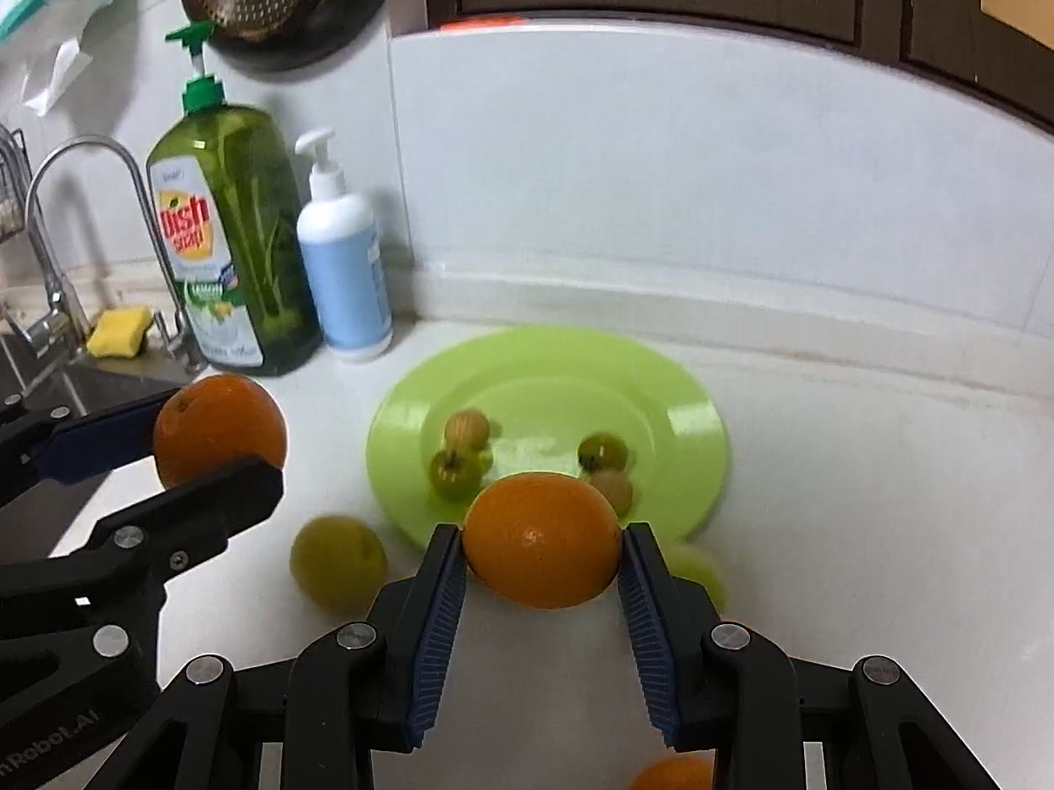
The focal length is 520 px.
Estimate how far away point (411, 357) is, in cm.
41.5
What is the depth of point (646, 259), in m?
0.402
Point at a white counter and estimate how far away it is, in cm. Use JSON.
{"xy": [916, 577], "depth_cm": 23.5}
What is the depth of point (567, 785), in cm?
17.3
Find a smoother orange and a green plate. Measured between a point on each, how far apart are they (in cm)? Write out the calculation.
Smoother orange: pixel (543, 541), depth: about 10.5 cm
Green plate: pixel (670, 408), depth: about 33.6 cm
Gap in the image plane: about 8.7 cm
Depth gap = 33.6 - 10.5 = 23.1 cm
Straight-line distance = sqrt(gap in the image plane^2 + depth gap^2) = sqrt(8.7^2 + 23.1^2) = 24.7 cm
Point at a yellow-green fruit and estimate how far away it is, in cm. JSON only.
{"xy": [337, 562], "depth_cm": 21.7}
